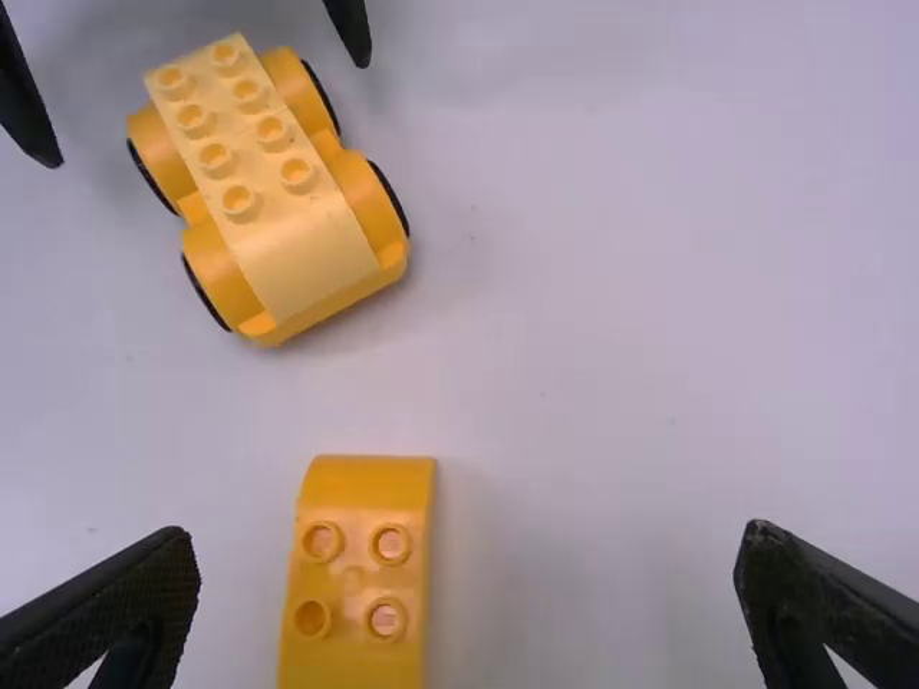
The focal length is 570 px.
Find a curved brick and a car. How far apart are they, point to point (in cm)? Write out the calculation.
Curved brick: pixel (361, 576), depth ≈ 12.5 cm
Car: pixel (266, 194), depth ≈ 14.5 cm
Offset in the image plane ≈ 9.5 cm
Depth offset = 14.5 − 12.5 = 2.0 cm
Distance = √(offset in the image plane² + depth offset²) = √(9.5² + 2.0²) = 9.7 cm
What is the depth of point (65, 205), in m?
0.20
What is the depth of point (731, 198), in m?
0.18
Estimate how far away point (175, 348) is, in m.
0.17
